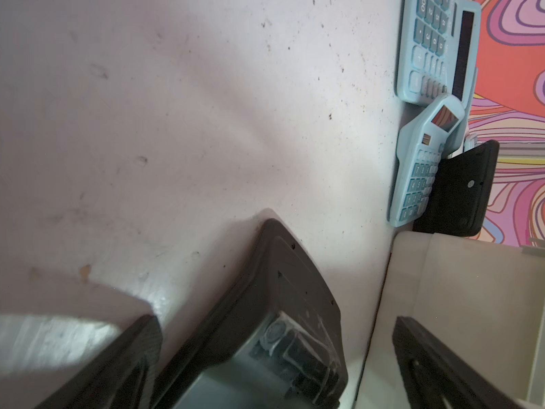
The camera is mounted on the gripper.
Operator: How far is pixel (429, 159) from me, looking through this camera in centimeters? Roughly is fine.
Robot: 28cm
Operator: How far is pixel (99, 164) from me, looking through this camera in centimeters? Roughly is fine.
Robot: 8cm
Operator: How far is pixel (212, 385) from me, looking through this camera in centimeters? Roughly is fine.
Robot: 10cm
